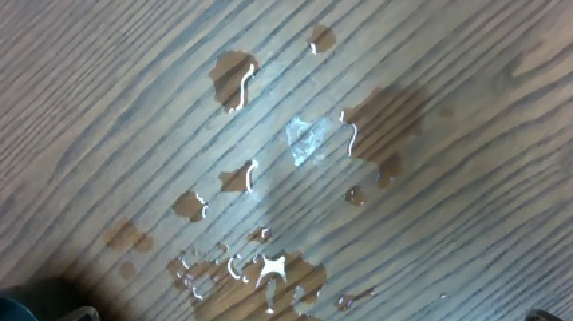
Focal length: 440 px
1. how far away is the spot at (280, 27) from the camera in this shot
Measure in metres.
0.220 metres.
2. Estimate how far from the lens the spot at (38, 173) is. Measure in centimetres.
24.2 centimetres.
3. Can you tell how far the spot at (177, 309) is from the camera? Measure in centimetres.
23.8 centimetres.
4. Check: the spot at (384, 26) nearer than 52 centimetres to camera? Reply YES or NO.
YES.
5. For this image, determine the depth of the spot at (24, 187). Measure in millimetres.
244 millimetres.
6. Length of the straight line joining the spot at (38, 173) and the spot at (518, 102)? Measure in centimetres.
25.4 centimetres.
